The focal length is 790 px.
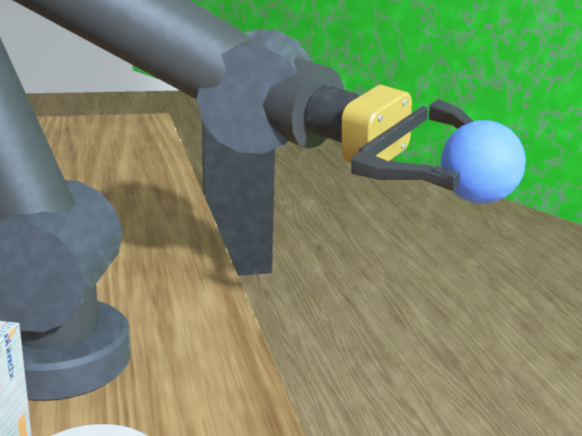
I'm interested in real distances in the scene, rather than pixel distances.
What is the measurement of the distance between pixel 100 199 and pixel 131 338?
141 mm

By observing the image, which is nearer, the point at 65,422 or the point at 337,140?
the point at 65,422

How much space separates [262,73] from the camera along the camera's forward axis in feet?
2.16

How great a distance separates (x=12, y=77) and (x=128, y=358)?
0.25m

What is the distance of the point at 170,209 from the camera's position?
1.04 metres

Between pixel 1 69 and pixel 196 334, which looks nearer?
pixel 1 69

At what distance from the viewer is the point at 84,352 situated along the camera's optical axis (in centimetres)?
64.0

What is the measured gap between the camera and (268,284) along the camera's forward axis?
89.73 inches

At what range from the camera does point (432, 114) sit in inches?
25.88

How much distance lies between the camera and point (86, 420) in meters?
0.61

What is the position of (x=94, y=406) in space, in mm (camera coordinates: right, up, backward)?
(-158, -151, -631)

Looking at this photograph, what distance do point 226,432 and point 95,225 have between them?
0.20 meters

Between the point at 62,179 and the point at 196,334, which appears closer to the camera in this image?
the point at 62,179

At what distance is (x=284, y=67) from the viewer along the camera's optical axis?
65.6 cm

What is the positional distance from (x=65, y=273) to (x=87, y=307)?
6.3cm

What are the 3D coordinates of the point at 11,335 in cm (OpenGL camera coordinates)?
(-15.1, -6.4, -42.5)

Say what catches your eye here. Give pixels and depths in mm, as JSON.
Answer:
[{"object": "ball", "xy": [485, 160], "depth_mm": 558}]

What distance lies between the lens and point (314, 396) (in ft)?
5.77
